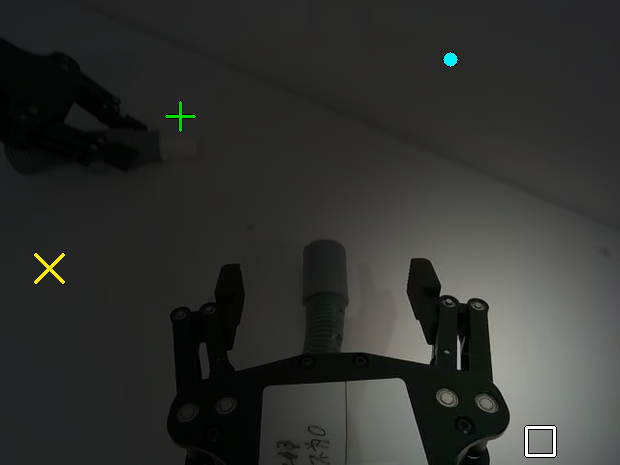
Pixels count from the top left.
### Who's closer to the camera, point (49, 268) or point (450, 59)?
Point (49, 268)

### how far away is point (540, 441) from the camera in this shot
Around 0.189 m

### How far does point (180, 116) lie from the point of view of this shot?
Around 0.321 m

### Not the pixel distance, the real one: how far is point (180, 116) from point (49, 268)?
Around 0.160 m

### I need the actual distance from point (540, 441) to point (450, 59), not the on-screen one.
Around 0.264 m

